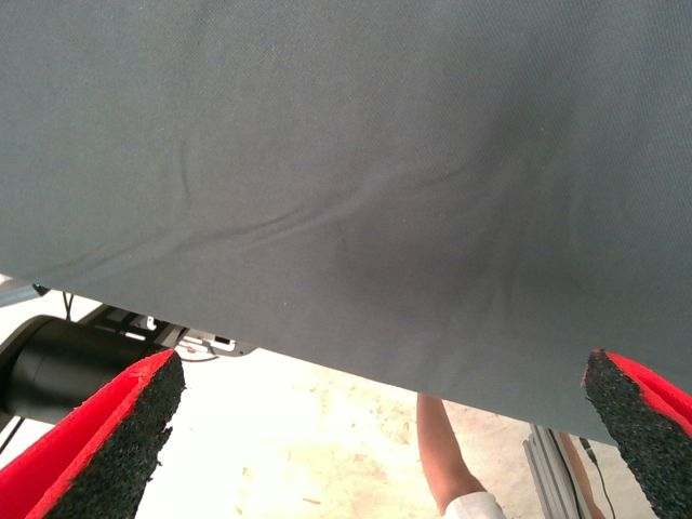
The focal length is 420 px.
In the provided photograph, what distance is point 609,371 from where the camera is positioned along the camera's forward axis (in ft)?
0.293

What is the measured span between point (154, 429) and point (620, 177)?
0.631 ft

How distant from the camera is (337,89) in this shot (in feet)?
0.529

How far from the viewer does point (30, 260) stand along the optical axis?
8.47 inches

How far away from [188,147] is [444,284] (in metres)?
0.134

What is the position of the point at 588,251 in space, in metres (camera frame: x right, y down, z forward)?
(0.113, -0.008, 0.194)

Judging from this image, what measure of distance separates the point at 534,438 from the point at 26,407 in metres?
0.912

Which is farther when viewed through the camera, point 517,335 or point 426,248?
point 517,335

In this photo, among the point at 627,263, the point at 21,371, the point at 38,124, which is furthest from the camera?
the point at 21,371

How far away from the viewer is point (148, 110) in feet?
0.556

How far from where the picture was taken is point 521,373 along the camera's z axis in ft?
0.780

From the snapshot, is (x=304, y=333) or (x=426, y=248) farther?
(x=304, y=333)

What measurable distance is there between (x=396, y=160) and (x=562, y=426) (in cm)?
20.3

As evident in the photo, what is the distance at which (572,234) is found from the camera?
0.622 feet

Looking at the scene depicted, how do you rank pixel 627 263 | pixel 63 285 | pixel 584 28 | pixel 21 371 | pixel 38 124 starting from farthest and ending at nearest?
pixel 21 371, pixel 63 285, pixel 627 263, pixel 38 124, pixel 584 28

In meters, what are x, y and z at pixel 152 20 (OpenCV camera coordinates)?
(-0.072, -0.091, 0.151)

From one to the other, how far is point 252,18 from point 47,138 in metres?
0.106

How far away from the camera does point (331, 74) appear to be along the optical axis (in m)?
0.158

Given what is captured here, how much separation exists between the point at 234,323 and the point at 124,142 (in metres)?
0.106

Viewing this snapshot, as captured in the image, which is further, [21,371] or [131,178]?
[21,371]

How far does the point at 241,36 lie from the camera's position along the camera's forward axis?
0.153 metres

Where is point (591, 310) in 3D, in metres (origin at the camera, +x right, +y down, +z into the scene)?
(0.125, 0.022, 0.211)

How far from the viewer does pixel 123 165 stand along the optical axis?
0.183 metres
